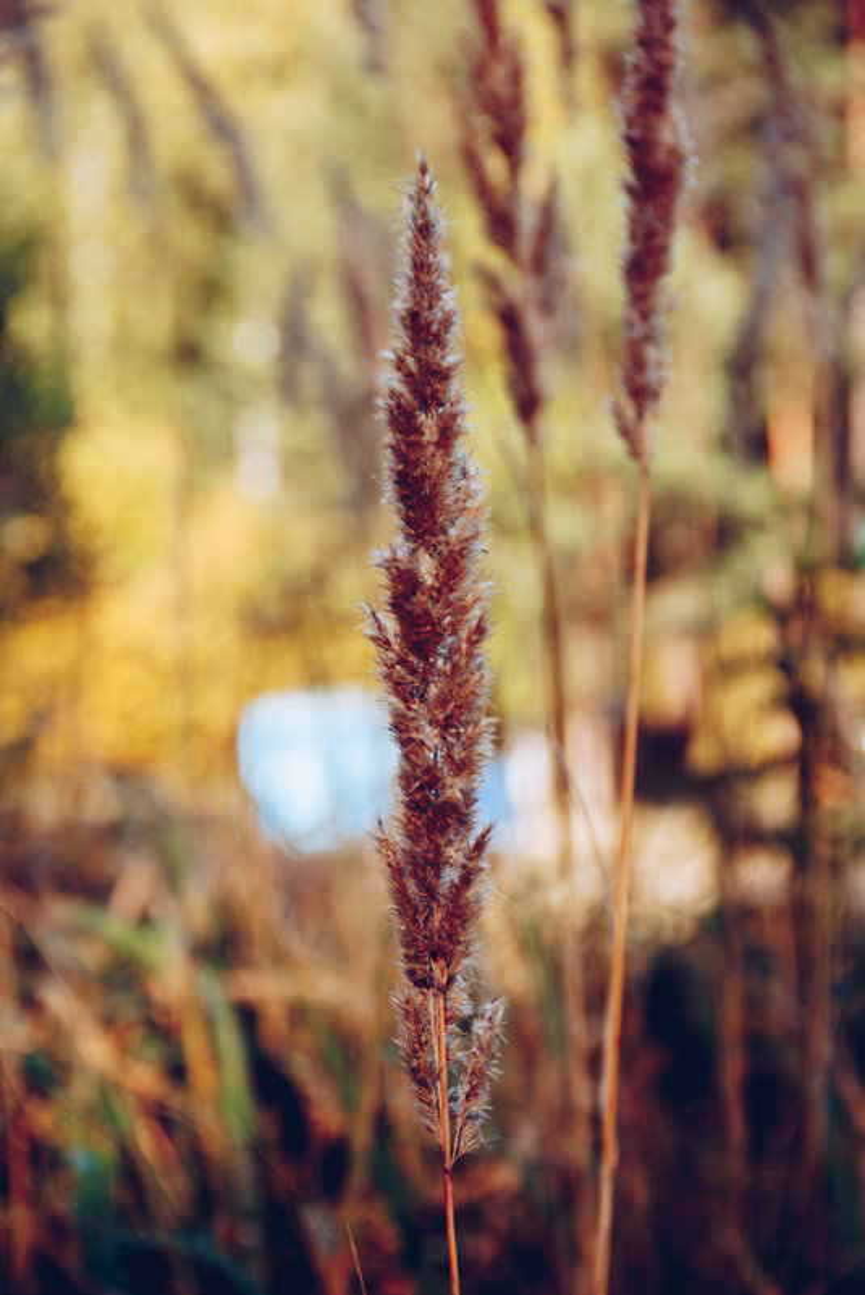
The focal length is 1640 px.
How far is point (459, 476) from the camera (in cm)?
33.3
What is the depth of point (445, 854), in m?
0.336
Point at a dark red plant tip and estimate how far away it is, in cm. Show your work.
Position in the image: (434, 684)
Edge pixels: (426, 167), (450, 1153)
Span in pixels = √((450 − 426)² + (1153 − 167)²) = 986 px
Physical span ≈ 20.0 cm
Distance = focal length × physical span ÷ span in pixels = 1640 × 20.0 ÷ 986 = 33.3 cm
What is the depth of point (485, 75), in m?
0.460
